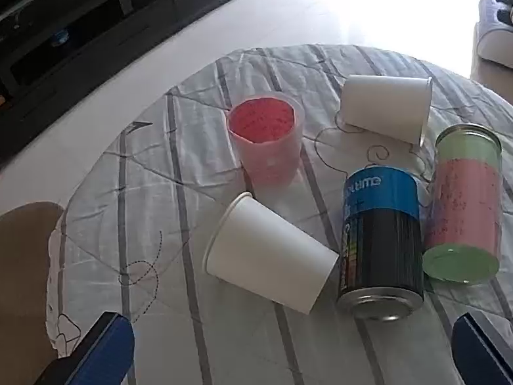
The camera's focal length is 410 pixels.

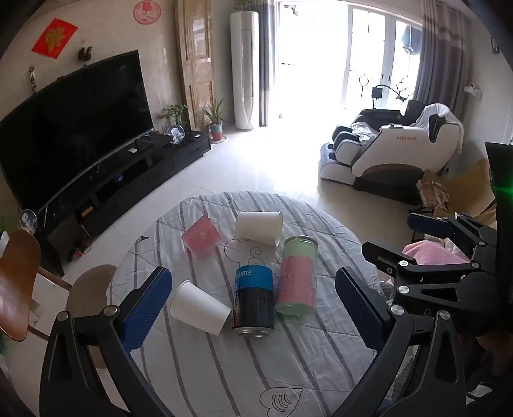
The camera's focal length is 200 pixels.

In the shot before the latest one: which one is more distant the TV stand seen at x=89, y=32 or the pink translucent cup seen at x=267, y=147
TV stand

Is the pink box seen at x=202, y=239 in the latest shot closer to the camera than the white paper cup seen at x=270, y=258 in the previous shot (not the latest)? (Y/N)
N

